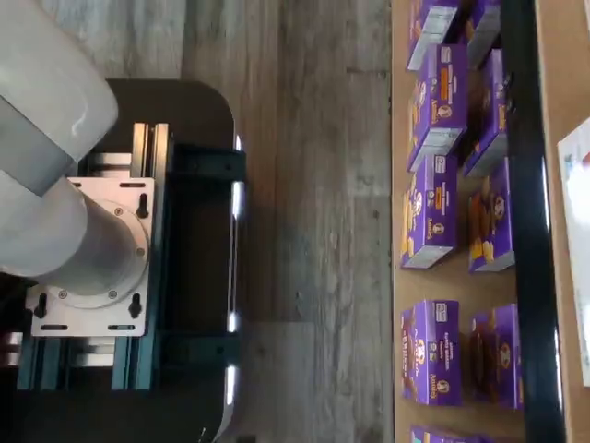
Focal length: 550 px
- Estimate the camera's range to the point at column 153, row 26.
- 47.0 in
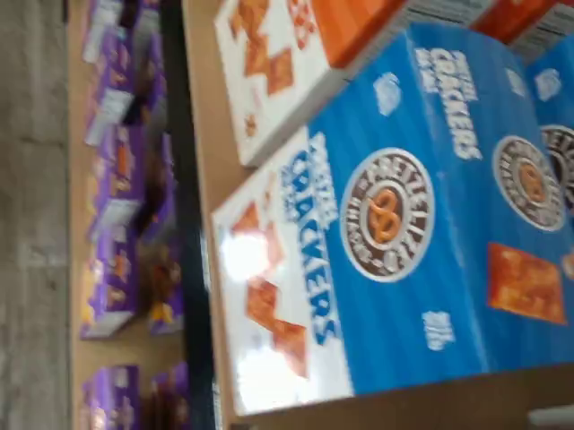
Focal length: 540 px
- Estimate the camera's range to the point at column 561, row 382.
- 19.5 in
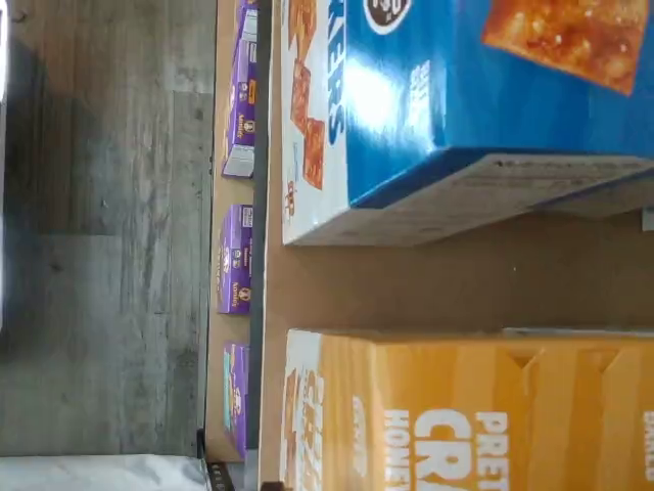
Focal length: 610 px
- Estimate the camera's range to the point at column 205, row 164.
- 41.1 in
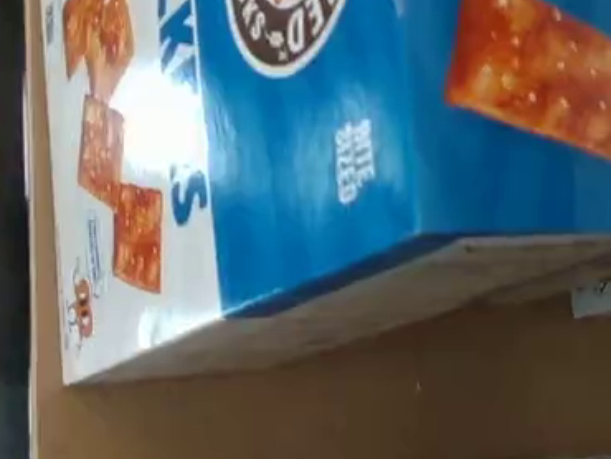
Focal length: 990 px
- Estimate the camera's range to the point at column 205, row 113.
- 9.0 in
